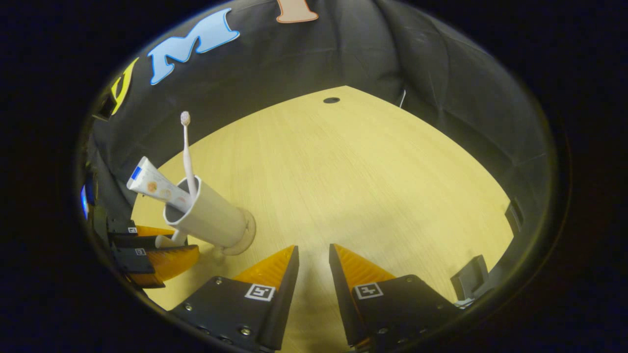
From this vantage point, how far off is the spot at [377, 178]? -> 22.2 cm.
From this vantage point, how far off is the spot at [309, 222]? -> 20.8 cm.
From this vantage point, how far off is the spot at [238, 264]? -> 18.8 cm.
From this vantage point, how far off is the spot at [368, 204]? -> 20.3 cm.
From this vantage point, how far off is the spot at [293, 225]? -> 21.0 cm.
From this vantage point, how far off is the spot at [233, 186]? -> 27.9 cm.
